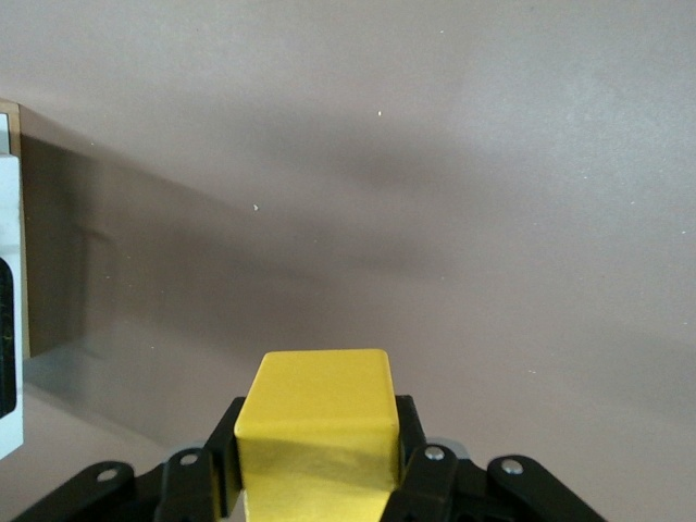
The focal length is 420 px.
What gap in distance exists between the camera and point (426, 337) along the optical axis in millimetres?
401

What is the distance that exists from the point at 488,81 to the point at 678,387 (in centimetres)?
29.5

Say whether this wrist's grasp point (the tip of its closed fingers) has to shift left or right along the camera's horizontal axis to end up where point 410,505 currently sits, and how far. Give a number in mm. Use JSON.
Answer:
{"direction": "right", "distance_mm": 23}

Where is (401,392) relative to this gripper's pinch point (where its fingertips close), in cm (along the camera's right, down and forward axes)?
(6.3, 7.1, 26.1)

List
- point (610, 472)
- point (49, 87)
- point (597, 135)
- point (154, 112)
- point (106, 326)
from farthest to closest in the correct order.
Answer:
point (106, 326)
point (49, 87)
point (154, 112)
point (610, 472)
point (597, 135)

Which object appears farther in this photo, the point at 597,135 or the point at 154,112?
the point at 154,112

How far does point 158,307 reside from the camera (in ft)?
1.614

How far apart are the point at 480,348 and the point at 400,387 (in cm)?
9.1

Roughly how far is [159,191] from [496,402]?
0.404 m

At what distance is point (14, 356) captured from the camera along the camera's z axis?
0.373 m

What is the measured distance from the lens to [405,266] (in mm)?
388

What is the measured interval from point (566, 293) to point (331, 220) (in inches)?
8.45

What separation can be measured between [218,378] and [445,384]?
26.4cm

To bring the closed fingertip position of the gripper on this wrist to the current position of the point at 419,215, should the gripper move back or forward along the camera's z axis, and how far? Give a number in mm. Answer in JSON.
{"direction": "forward", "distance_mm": 207}

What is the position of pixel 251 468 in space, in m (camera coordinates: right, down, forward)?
(-0.031, 0.064, 0.129)

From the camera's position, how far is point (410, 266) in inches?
15.22

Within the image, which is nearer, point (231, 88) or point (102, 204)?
point (231, 88)

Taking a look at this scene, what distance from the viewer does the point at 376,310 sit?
40.9cm

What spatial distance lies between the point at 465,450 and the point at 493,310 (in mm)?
153

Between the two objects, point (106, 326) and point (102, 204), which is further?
point (106, 326)

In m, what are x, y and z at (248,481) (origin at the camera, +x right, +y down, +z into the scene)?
(-0.032, 0.069, 0.131)

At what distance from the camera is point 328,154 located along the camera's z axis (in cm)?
38.1

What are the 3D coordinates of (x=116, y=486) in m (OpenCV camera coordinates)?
(-0.057, 0.055, 0.101)

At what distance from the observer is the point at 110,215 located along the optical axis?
1.565 feet

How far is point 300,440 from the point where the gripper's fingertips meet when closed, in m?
0.039

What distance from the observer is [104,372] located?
553 millimetres

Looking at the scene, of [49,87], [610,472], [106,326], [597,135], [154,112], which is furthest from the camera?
[106,326]
